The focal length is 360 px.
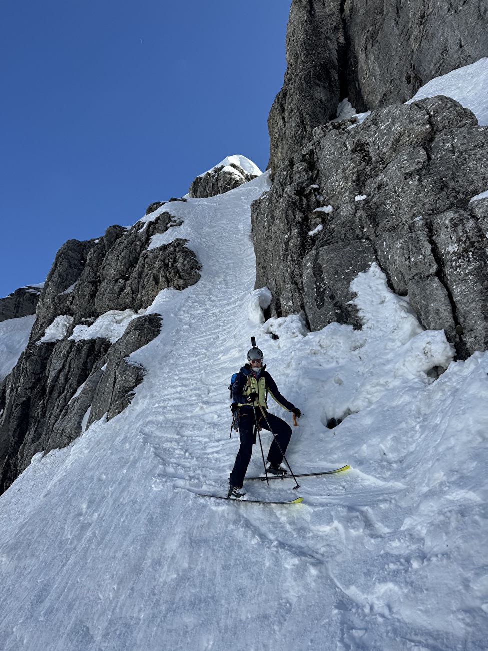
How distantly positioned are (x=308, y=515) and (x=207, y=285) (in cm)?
2094

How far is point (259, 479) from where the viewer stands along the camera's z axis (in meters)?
6.77

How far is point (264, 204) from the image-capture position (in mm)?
21578

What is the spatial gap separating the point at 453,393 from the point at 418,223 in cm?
546

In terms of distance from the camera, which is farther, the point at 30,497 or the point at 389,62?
the point at 389,62

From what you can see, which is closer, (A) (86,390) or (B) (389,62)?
(A) (86,390)

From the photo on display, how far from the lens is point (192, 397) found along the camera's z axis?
1275 cm

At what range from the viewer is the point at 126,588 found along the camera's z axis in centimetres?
530

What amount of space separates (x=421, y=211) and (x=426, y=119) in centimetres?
409

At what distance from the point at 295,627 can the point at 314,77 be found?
39811mm

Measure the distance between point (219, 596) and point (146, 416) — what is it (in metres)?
8.55

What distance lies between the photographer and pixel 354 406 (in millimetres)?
8055

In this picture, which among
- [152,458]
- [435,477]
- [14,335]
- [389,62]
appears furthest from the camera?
[14,335]

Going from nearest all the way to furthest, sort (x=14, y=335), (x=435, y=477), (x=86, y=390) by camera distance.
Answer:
(x=435, y=477) < (x=86, y=390) < (x=14, y=335)

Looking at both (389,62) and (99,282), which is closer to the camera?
(389,62)

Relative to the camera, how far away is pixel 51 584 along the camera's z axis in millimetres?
6203

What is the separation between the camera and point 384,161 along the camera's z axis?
13297mm

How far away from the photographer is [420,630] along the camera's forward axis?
3188mm

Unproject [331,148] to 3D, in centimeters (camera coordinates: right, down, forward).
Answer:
(387, -779, 1595)

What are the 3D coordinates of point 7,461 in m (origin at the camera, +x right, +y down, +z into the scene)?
(-16.58, 9.54, 25.36)

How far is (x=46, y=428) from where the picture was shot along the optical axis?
2255 centimetres

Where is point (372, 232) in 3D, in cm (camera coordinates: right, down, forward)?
(421, -305, 1187)

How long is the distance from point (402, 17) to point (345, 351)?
89.2 feet
